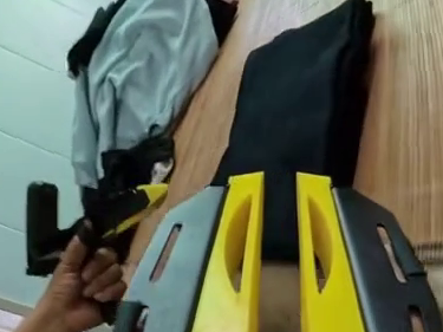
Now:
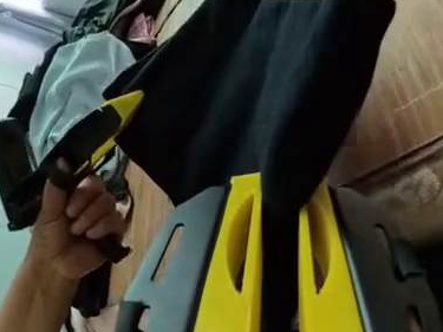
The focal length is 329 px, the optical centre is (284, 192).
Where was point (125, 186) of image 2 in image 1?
[171, 147]
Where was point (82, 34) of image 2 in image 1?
out of view
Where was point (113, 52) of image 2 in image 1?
[190, 5]
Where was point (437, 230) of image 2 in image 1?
out of view
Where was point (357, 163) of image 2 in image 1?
out of view
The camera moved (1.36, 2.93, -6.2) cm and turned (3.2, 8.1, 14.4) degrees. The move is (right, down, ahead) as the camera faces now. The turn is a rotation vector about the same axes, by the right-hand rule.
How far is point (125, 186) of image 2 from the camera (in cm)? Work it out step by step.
In image 1: (171, 147)
Lens distortion: too large to triangulate
Depth ≈ 70.2 cm
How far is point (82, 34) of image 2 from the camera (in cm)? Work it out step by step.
In image 1: out of view, so can't triangulate
Depth ≈ 87.0 cm
